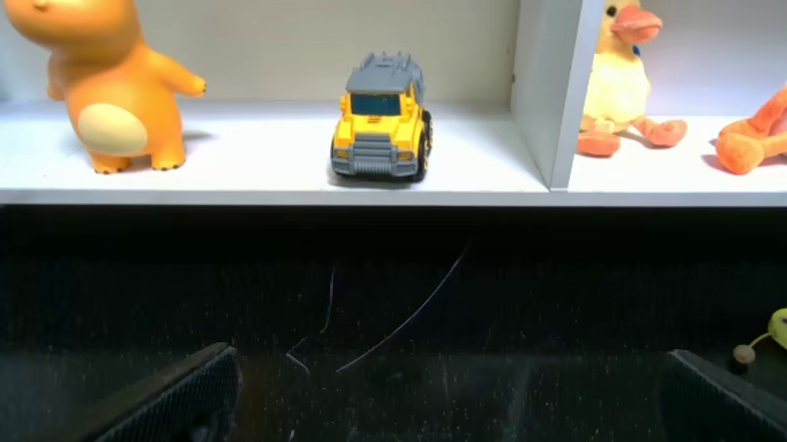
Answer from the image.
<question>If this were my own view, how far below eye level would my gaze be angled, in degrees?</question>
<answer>32</answer>
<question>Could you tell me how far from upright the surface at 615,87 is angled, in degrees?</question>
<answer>25</answer>
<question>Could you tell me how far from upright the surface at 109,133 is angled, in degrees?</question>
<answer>4</answer>
